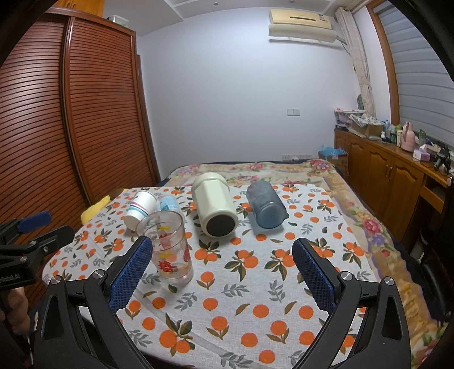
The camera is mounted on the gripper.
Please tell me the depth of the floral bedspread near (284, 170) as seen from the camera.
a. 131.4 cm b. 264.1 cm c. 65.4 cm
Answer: a
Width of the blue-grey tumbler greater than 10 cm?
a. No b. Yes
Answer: a
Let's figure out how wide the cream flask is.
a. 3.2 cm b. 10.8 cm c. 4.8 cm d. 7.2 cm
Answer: d
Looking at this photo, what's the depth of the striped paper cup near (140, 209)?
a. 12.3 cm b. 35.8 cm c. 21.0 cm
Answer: b
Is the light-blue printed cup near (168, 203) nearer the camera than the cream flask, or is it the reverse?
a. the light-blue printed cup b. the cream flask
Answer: b
